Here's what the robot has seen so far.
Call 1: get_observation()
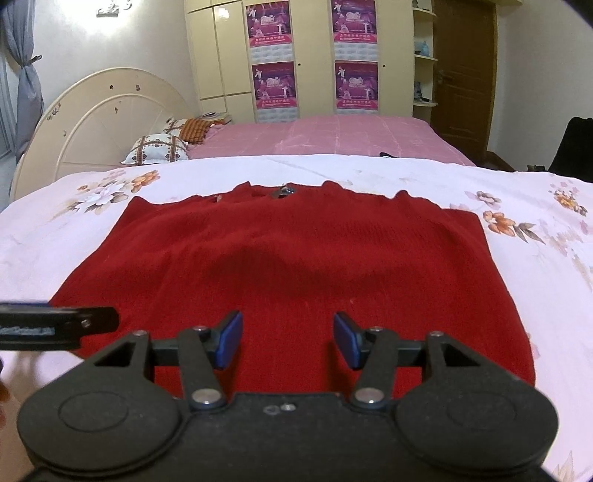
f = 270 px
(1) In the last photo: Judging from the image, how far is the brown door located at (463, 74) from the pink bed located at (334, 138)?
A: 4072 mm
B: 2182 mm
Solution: B: 2182 mm
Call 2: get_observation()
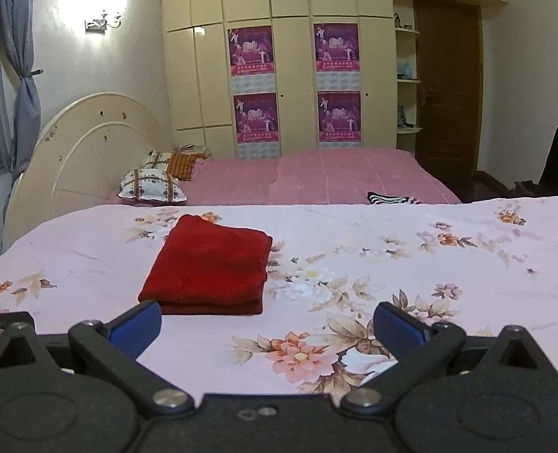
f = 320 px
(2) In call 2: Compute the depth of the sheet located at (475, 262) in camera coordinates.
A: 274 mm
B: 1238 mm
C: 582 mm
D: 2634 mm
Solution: C: 582 mm
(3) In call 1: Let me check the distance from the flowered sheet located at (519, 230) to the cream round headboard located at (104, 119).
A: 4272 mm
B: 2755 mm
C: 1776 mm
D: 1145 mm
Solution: C: 1776 mm
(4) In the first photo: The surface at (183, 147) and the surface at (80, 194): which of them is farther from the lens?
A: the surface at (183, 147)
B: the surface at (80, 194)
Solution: A: the surface at (183, 147)
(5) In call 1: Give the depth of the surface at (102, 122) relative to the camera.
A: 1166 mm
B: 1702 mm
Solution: A: 1166 mm
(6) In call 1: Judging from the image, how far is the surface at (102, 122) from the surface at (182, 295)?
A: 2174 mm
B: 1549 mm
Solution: B: 1549 mm
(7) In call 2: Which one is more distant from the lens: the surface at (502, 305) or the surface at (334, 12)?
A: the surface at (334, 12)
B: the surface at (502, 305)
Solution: A: the surface at (334, 12)
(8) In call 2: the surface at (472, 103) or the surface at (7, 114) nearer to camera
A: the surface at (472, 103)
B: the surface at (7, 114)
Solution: B: the surface at (7, 114)
